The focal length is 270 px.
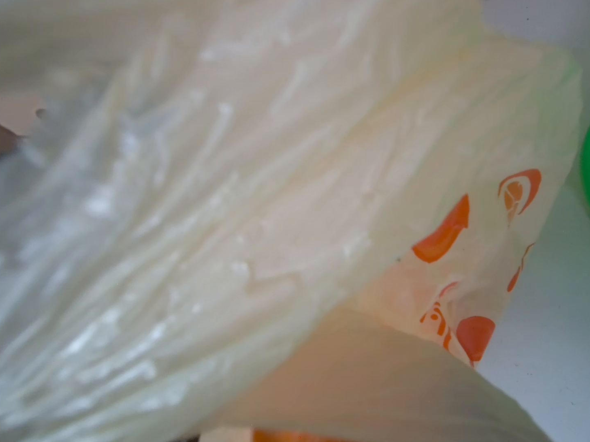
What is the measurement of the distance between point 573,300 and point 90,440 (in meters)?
0.318

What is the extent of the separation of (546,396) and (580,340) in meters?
0.049

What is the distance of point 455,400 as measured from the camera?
0.301 feet

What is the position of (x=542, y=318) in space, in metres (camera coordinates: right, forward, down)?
(0.204, 0.207, 0.075)

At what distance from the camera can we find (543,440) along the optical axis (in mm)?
59

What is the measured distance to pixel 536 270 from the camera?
0.216 m

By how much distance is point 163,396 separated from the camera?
8.1 centimetres

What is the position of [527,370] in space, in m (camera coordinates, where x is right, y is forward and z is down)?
(0.188, 0.203, 0.113)

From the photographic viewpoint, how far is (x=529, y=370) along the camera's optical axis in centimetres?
20.3

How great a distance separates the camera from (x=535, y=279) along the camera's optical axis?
21.5 cm

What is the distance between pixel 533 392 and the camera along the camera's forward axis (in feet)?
0.651

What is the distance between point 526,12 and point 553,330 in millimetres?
305

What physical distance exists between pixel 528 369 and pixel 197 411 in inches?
9.84

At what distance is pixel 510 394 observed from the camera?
20.5 centimetres

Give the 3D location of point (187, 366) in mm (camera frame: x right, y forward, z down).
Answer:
(-45, 122, 58)

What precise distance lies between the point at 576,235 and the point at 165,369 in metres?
0.308

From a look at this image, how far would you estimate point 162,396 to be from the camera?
0.080 m
